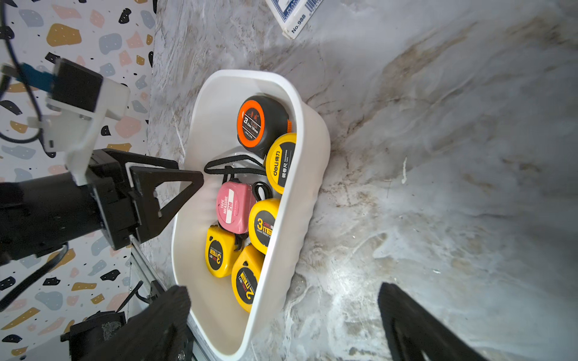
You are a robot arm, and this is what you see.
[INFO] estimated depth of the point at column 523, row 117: 11.3 cm.
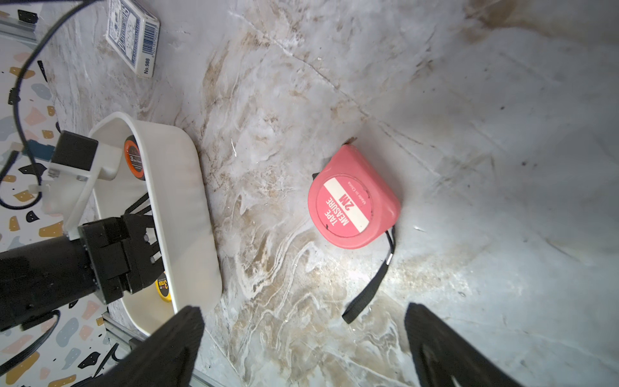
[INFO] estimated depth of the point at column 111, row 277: 18.9 cm.
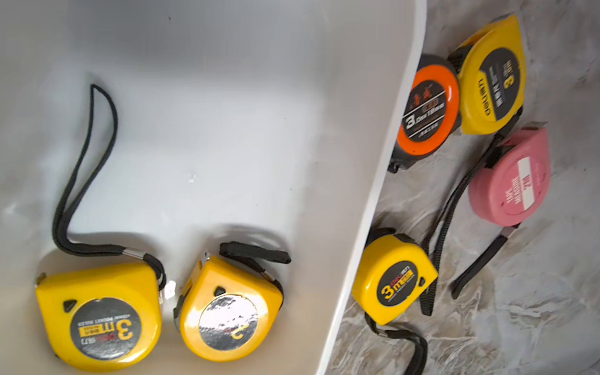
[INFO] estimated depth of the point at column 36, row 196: 16.1 cm.
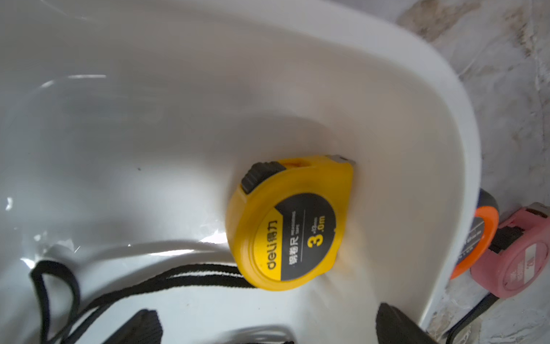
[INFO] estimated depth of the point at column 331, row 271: 12.5 cm.
